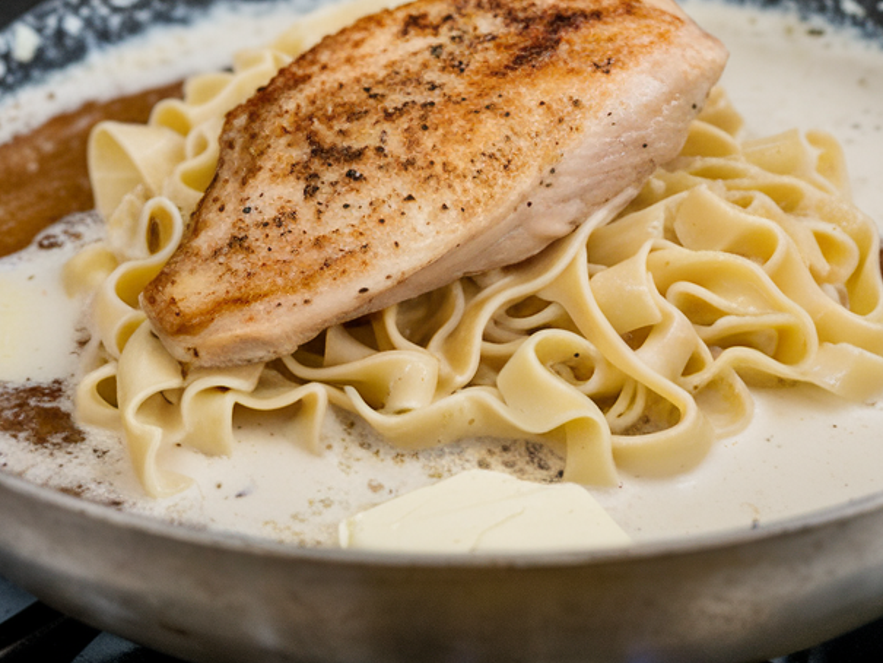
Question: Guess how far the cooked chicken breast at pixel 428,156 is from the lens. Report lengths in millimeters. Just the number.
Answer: 563

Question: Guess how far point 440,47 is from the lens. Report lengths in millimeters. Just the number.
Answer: 599

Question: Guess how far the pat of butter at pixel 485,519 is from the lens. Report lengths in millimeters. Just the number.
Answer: 500

